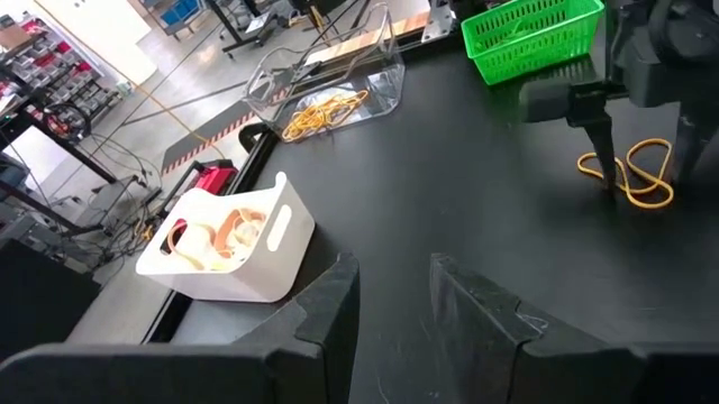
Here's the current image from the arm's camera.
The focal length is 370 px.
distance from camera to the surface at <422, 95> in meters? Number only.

0.55

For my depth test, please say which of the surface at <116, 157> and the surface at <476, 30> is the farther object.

surface at <116, 157>

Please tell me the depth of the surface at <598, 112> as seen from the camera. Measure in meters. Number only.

0.29

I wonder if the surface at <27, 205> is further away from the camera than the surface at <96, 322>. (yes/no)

Yes

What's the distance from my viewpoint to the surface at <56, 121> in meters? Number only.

2.66

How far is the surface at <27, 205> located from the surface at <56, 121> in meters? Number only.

0.66

